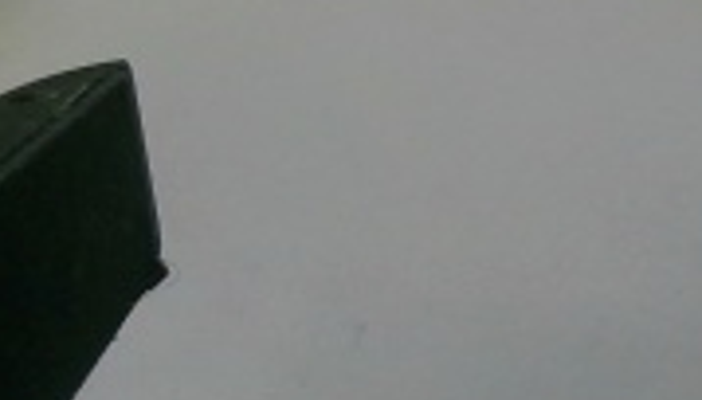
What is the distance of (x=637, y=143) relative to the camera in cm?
21.5

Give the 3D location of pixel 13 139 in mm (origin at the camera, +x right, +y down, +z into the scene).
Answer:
(-28, -5, 78)

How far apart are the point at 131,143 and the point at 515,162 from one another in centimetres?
14.3

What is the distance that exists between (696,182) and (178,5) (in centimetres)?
20.6

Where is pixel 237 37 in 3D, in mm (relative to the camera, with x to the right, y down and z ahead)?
(-38, -56, 299)

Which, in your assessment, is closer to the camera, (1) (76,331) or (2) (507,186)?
(1) (76,331)

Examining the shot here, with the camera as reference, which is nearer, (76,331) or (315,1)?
(76,331)

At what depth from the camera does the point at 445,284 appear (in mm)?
193

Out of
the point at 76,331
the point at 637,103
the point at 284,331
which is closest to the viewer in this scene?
the point at 76,331

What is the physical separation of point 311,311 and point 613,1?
0.497 ft

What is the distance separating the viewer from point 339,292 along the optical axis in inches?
7.84

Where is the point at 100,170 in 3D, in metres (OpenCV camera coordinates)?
(-0.023, -0.003, 0.086)

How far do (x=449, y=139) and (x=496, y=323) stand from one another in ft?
0.219

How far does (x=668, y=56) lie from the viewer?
0.795 feet

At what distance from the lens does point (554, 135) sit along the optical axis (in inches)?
8.83

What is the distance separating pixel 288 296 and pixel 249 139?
0.213ft

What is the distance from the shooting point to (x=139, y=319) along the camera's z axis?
0.676 feet

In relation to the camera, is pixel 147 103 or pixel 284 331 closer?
pixel 284 331

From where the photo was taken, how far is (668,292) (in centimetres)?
17.7

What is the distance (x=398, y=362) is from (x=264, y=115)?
0.104 metres

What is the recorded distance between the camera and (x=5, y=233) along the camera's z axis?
7.4 centimetres

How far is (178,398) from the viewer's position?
0.187 m

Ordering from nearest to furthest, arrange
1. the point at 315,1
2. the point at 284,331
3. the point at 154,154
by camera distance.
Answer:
the point at 284,331
the point at 154,154
the point at 315,1
